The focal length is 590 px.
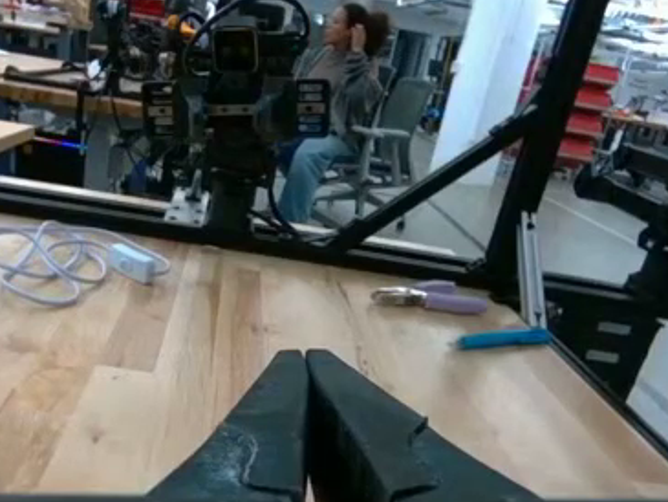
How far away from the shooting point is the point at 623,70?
15.856ft

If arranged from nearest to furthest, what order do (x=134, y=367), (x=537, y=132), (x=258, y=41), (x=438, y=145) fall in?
1. (x=134, y=367)
2. (x=258, y=41)
3. (x=537, y=132)
4. (x=438, y=145)

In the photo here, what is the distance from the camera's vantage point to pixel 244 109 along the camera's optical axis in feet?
1.912

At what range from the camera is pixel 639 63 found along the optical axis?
478.8cm

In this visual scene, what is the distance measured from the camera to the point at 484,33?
4.556 m

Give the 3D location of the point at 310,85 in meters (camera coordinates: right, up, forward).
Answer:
(-0.025, 0.160, 0.583)

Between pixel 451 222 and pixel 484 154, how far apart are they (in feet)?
10.221

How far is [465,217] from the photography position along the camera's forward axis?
4.026m

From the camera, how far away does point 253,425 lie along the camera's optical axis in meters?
0.072

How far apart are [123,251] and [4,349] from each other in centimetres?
20.5

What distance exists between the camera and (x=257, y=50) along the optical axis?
1.910ft

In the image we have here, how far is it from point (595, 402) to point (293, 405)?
1.815 ft

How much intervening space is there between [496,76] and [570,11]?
404.0 centimetres

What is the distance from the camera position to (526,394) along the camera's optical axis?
0.543 metres

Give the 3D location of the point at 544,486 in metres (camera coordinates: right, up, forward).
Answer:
(0.142, -0.161, 0.417)

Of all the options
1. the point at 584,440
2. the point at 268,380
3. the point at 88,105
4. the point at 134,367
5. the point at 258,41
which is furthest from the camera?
the point at 88,105

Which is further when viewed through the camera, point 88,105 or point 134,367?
point 88,105

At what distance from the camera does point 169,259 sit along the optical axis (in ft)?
2.199

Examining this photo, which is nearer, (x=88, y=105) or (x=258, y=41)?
(x=258, y=41)

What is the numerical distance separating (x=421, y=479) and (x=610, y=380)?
90.6 centimetres

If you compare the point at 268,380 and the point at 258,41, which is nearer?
the point at 268,380

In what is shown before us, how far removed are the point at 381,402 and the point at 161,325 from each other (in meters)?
0.459

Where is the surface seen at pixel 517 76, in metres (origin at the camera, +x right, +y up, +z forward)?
(1.321, 1.280, 4.606)
